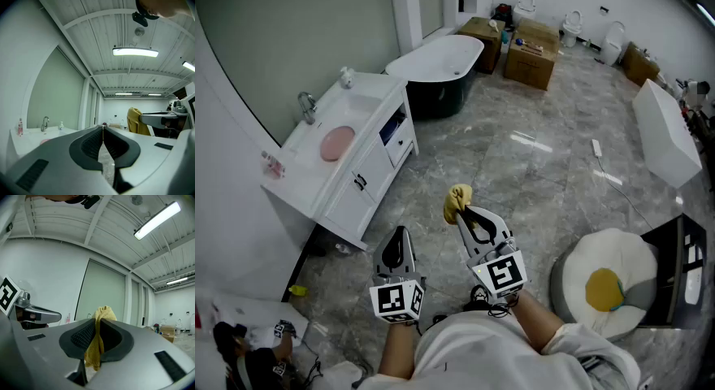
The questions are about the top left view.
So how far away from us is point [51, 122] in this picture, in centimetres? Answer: 99.9
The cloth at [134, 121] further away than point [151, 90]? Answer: no
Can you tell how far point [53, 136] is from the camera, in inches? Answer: 29.9
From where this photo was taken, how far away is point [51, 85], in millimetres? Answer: 1055
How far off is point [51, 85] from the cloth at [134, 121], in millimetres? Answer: 1470
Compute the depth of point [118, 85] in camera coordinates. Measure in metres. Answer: 3.394
